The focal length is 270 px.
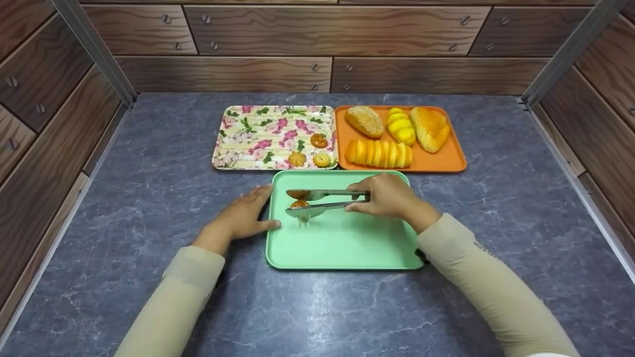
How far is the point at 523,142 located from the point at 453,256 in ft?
1.627

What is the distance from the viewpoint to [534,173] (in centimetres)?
63.6

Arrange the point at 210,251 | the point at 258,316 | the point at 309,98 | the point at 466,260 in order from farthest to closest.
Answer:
1. the point at 309,98
2. the point at 258,316
3. the point at 210,251
4. the point at 466,260

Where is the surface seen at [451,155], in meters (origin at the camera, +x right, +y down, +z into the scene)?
(0.348, -0.041, 0.651)

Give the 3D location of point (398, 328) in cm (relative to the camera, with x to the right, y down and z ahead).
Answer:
(15.3, 26.2, 45.3)

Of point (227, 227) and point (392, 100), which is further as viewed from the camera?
point (392, 100)

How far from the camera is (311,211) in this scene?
52.8cm

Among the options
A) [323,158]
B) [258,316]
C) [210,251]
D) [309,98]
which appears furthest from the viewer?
[309,98]

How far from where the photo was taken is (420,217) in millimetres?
430

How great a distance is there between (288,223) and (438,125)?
43.7 cm

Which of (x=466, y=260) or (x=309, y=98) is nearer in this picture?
(x=466, y=260)

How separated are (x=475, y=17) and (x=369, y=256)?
0.605 meters

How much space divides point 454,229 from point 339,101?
478 mm

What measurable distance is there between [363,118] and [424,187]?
0.215 meters

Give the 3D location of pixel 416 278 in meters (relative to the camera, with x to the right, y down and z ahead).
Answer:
(0.202, 0.197, 0.500)

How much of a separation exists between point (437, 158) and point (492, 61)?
331 mm

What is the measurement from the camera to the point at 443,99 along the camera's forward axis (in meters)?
0.779

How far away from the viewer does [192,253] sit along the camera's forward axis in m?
0.411

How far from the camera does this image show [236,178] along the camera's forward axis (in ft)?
2.040

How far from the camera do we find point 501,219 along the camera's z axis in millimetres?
568

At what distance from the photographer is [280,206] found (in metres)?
0.571

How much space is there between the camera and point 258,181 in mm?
621

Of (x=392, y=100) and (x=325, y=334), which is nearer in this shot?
(x=325, y=334)
